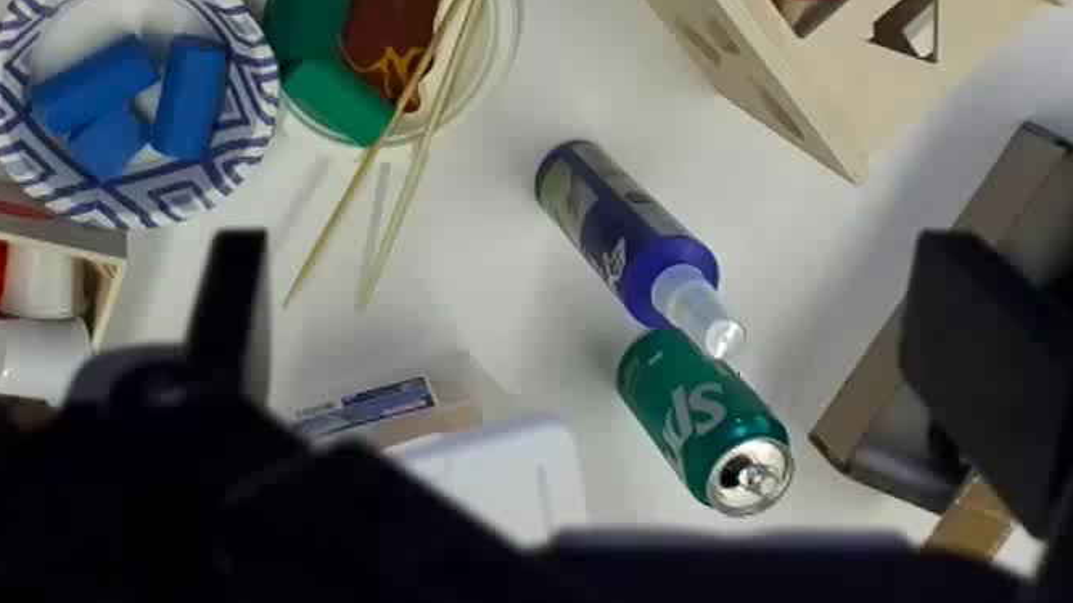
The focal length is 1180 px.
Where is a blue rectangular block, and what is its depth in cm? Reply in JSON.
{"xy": [78, 94], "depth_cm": 60.5}
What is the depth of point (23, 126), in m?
0.613
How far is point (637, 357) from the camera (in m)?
0.702
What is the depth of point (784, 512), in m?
0.816
